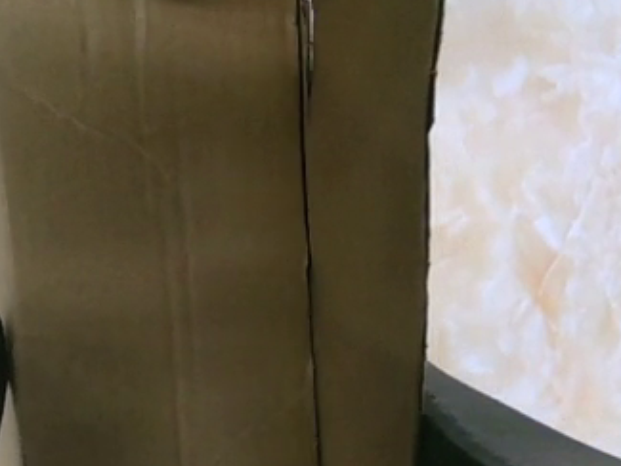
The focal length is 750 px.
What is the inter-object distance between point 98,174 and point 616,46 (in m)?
0.384

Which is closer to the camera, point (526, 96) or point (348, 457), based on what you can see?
point (348, 457)

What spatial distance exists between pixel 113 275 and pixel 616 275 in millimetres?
396

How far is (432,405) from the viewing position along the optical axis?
102 millimetres

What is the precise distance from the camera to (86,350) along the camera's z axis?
0.422ft

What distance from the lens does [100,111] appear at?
125mm

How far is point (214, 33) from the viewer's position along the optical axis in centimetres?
12.8

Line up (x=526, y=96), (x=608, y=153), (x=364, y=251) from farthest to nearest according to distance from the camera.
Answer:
1. (x=608, y=153)
2. (x=526, y=96)
3. (x=364, y=251)

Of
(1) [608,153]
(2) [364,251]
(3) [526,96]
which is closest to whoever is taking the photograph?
(2) [364,251]

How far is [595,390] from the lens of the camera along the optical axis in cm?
47.0

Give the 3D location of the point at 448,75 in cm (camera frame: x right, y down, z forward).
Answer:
(6.7, -7.8, 38.7)

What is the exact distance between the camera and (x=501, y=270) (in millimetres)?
422

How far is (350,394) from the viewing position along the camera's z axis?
0.129 meters

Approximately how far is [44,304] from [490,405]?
7.4 centimetres

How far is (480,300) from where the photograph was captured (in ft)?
1.371

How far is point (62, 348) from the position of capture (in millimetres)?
127

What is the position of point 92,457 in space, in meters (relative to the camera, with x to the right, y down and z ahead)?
(-0.039, 0.041, 0.131)

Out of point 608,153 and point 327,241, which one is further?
point 608,153

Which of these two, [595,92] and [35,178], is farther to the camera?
[595,92]

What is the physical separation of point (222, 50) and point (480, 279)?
310 millimetres

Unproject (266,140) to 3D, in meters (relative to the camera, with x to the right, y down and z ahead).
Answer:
(-0.008, -0.016, 0.134)

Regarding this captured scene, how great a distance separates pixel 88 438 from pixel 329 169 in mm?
64

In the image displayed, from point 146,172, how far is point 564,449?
7.7cm
